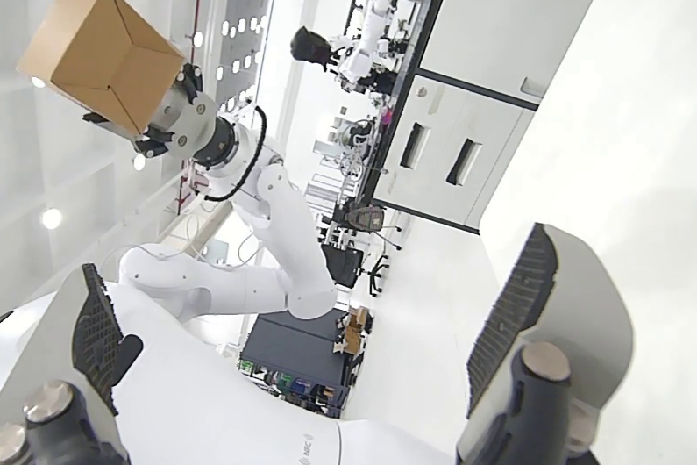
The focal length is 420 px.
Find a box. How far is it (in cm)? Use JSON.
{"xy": [93, 48], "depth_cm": 30.5}
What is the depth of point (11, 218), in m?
4.031
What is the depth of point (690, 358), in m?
0.304
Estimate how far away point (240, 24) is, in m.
6.397
